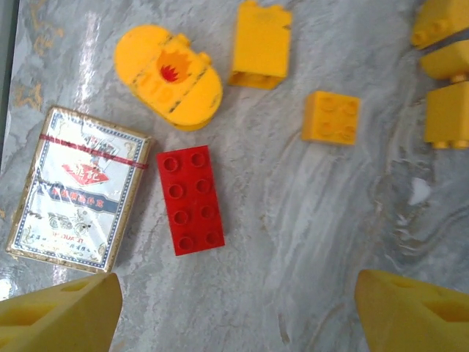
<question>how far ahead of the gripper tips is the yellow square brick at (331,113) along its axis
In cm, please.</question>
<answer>11.8 cm</answer>
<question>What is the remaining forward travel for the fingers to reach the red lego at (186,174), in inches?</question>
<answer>3.5 in</answer>
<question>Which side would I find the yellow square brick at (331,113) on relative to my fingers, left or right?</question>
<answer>right</answer>
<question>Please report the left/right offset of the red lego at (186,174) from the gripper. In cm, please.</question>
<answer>left by 3.0 cm</answer>
